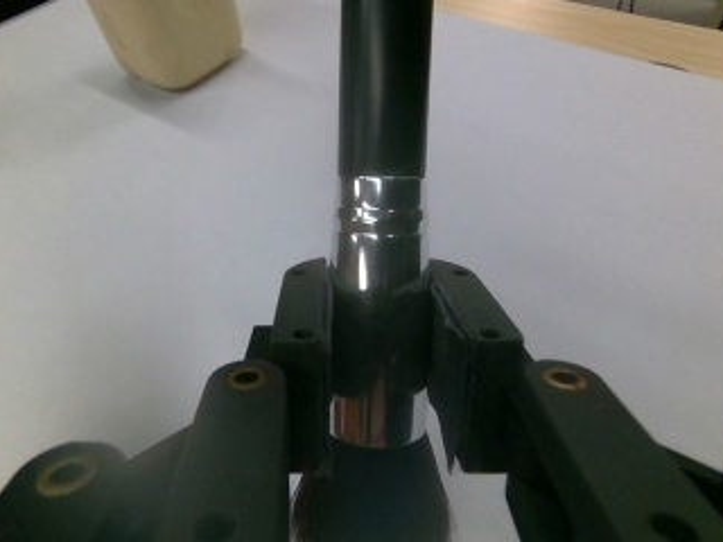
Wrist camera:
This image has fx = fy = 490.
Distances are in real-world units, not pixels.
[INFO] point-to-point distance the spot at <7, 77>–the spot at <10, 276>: 24.2 cm
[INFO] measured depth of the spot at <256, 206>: 26.9 cm
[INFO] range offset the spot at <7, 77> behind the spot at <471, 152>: 11.0 cm
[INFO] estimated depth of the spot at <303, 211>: 26.3 cm
